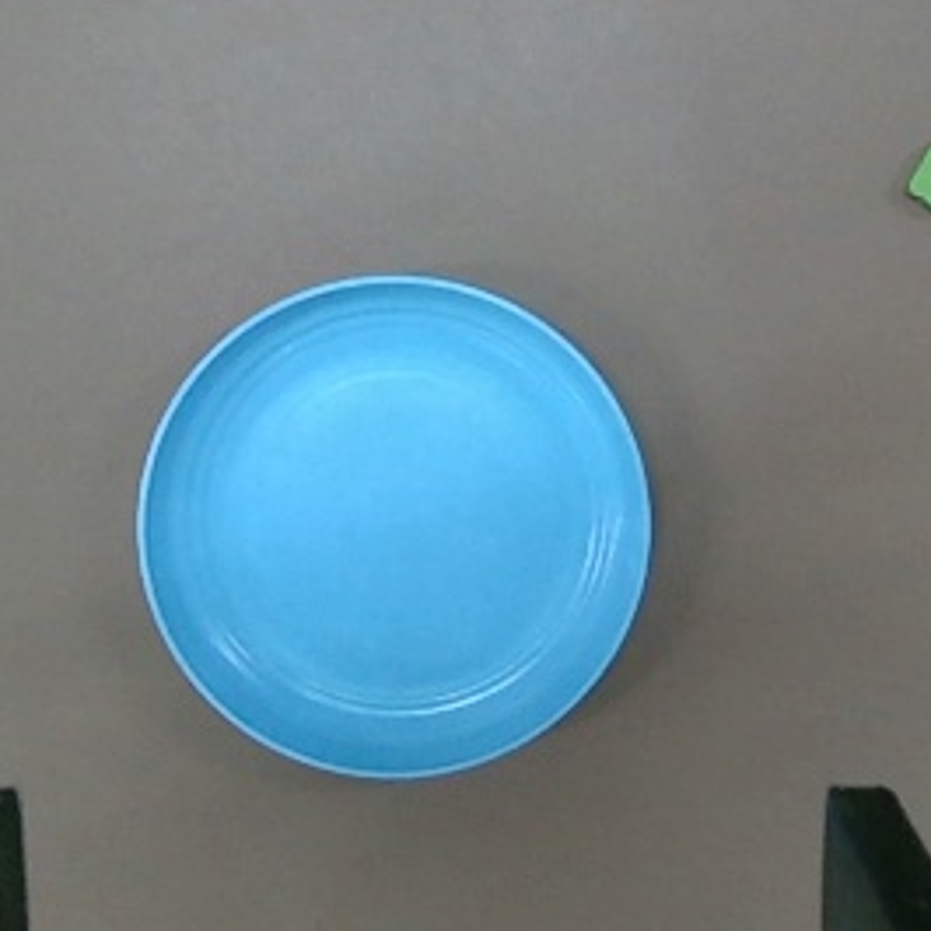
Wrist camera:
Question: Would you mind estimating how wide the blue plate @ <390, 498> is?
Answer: I'd estimate 19.7 cm.

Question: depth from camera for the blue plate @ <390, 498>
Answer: Looks like 54.4 cm.

